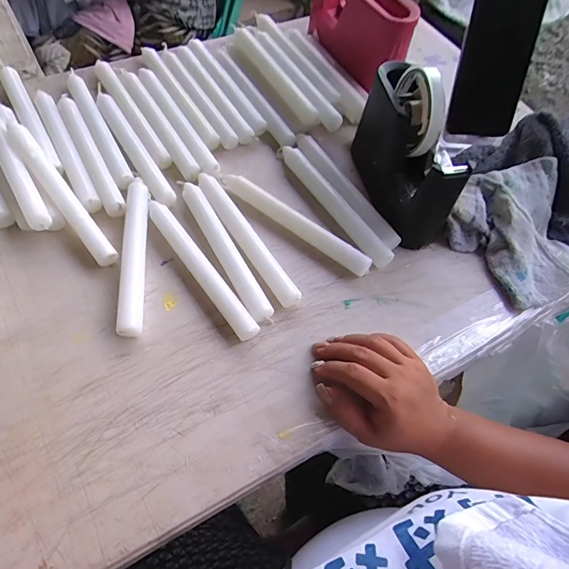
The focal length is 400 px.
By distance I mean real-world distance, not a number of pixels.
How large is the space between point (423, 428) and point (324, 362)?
0.103 meters

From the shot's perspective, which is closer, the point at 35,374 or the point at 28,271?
the point at 35,374

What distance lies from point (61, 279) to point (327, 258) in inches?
10.90

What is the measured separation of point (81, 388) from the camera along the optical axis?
33.6cm

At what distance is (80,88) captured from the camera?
529 millimetres

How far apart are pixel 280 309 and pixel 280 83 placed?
323 mm

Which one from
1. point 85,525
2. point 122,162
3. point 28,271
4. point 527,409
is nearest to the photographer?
point 85,525

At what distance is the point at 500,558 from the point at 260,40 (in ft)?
2.088

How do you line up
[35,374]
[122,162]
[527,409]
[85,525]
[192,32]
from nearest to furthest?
[85,525] → [35,374] → [122,162] → [527,409] → [192,32]

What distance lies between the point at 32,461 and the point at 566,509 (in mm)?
387

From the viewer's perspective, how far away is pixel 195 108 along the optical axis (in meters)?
0.535

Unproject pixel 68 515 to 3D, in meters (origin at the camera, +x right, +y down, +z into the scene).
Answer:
(-0.168, 0.179, 0.283)

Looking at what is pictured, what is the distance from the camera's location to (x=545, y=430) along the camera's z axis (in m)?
0.508

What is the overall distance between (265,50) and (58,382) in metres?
0.498

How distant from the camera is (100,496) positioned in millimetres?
292

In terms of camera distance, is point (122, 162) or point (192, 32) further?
point (192, 32)

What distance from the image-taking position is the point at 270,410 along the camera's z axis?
34.5cm

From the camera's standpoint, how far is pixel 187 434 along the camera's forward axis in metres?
0.326

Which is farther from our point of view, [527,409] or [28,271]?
[527,409]

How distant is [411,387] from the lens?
0.331 meters

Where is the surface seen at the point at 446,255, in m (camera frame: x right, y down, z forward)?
(0.185, -0.030, 0.468)

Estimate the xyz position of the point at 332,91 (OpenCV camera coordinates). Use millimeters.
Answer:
(60, -245, 549)

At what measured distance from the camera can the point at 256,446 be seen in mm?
328
